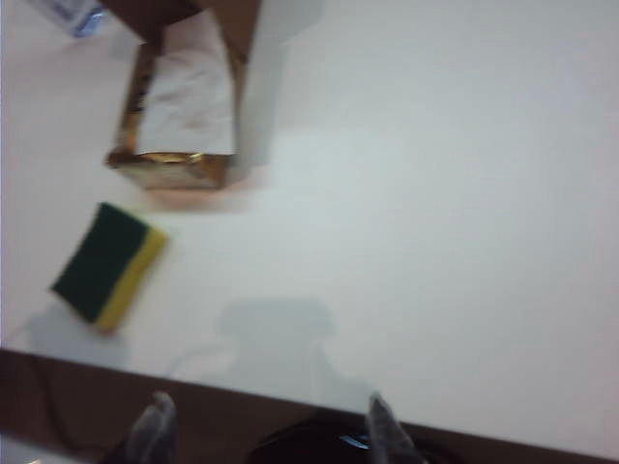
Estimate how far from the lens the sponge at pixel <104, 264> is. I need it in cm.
~40.7 cm
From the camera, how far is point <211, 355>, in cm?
~36.8 cm
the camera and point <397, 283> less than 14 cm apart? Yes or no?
no
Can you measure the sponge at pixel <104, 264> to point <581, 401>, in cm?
~38.7 cm
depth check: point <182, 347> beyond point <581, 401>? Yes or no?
yes
